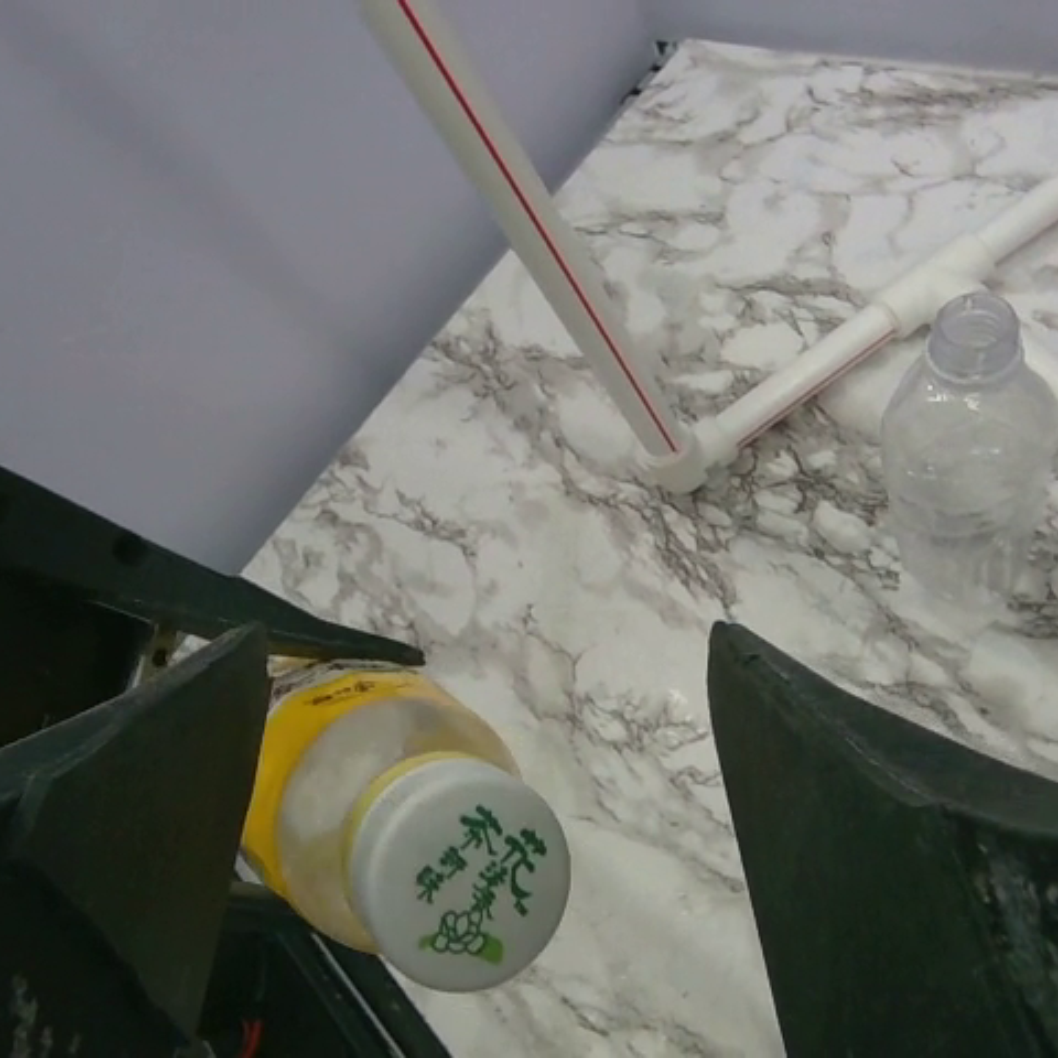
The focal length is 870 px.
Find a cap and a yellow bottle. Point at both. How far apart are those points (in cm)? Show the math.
Cap: pixel (459, 854), depth ≈ 12.0 cm
Yellow bottle: pixel (395, 827), depth ≈ 11.8 cm
Difference in the image plane ≈ 1.0 cm
Depth difference = 12.0 - 11.8 = 0.2 cm
Distance = √(difference in the image plane² + depth difference²) = √(1.0² + 0.2²) = 1.0 cm
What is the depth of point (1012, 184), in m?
0.548
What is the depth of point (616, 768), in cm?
49.7
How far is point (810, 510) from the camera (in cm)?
51.2
